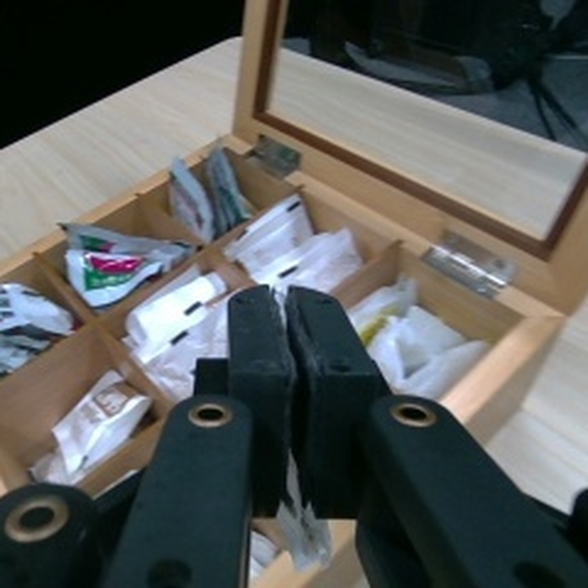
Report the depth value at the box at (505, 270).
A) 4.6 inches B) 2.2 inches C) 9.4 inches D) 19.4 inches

C

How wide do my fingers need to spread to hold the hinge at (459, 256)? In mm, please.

19 millimetres

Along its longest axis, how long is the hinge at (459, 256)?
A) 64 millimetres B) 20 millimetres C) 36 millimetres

C

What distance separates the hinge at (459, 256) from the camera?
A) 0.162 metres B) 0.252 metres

B

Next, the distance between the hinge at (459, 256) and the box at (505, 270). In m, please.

0.022 metres

